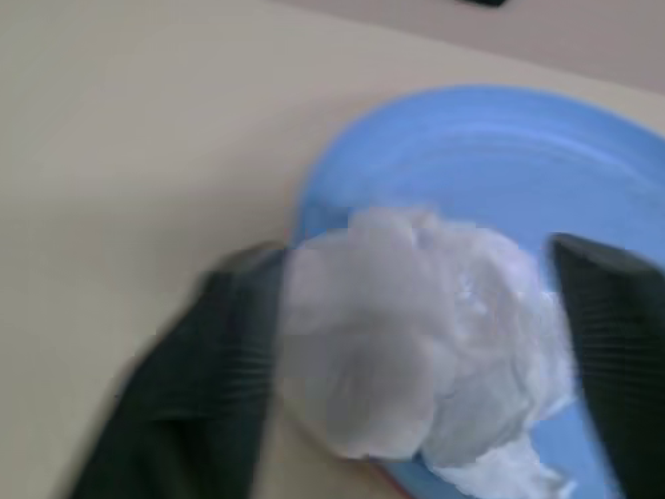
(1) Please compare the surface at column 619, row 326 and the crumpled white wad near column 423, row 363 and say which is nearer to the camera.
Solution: the surface at column 619, row 326
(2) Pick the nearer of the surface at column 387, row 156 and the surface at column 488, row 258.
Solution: the surface at column 488, row 258
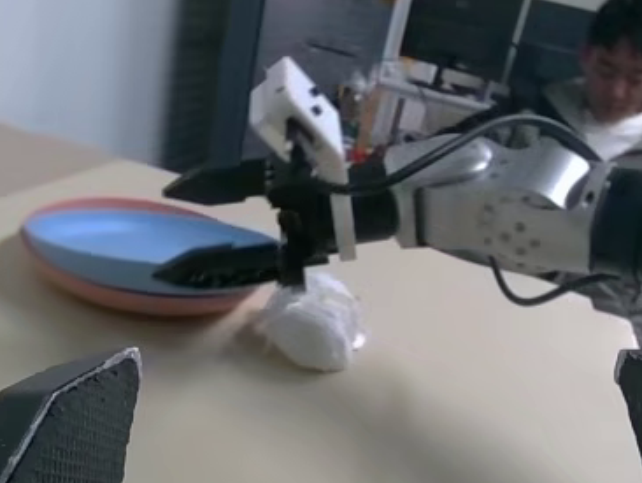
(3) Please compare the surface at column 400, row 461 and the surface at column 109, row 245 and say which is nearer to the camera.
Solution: the surface at column 400, row 461
